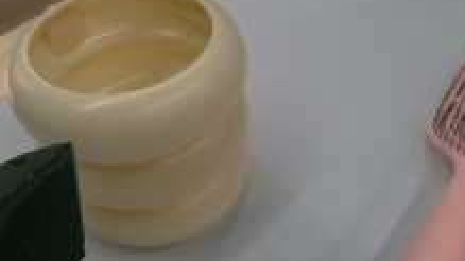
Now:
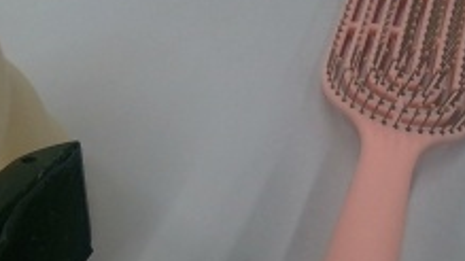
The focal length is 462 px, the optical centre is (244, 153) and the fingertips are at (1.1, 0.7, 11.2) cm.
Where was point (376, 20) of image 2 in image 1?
out of view
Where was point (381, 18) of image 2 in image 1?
out of view
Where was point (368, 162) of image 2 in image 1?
[457, 182]
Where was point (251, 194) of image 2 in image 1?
[363, 197]
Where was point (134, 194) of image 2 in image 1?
[278, 183]
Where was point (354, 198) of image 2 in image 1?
[445, 202]
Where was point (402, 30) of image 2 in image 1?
out of view
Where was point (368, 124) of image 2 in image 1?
[461, 157]
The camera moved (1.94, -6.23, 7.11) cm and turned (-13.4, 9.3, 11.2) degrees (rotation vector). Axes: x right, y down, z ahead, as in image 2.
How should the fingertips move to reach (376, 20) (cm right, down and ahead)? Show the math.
Same point in image 1: out of view, so can't triangulate
Depth by eye ≈ 21.2 cm
Right of the camera = (x - centre x) × depth / focal length = (376 - 244) × 21.2 / 462 = 6.1 cm
Down from the camera = (y - centre y) × depth / focal length = (20 - 153) × 21.2 / 462 = -6.1 cm
From the fingertips = (right, down, depth) - fingertips = (6.1, -6.1, 21.2) - (1.1, 0.7, 11.2) = (5.0, -6.8, 10.0) cm
Between the fingers? no
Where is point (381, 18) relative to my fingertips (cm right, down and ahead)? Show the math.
Same point in image 1: out of view, so can't triangulate
Depth by eye ≈ 21.1 cm
Right of the camera = (x - centre x) × depth / focal length = (381 - 244) × 21.1 / 462 = 6.3 cm
Down from the camera = (y - centre y) × depth / focal length = (18 - 153) × 21.1 / 462 = -6.2 cm
From the fingertips = (right, down, depth) - fingertips = (6.3, -6.2, 21.1) - (1.1, 0.7, 11.2) = (5.2, -6.9, 9.9) cm
Between the fingers? no
